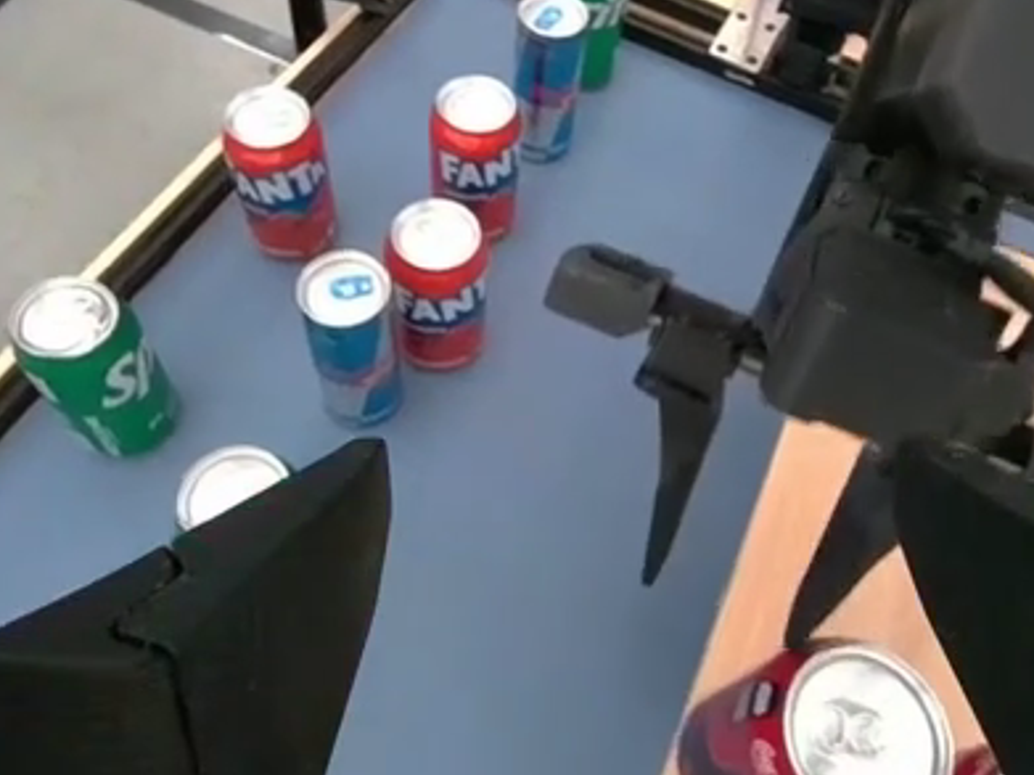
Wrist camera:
<question>If y coordinates were measured upward from the bottom edge of the photo, which of the red cola can at pixel <829, 726> or the green can at pixel <88, 361> would have the larger y?</question>
<answer>The green can</answer>
<question>Trading the positions of the green can at pixel <88, 361> and the small blue can at pixel <339, 281>, which of them, the small blue can at pixel <339, 281> or the green can at pixel <88, 361>, moves to the right?</question>
<answer>The green can</answer>
<question>If a card slides sideways across the lens and the red cola can at pixel <829, 726> is still visible after the small blue can at pixel <339, 281> is hidden, which side did the card come from, right or left?</question>
<answer>Left</answer>
<question>Turned upside down by a half turn, would the image show the red cola can at pixel <829, 726> in its right half?</question>
<answer>No</answer>
<question>If pixel rows were numbered from the bottom of the photo upward, which of the red cola can at pixel <829, 726> or the small blue can at pixel <339, 281> would sit on a higher-numbered row?</question>
<answer>The small blue can</answer>
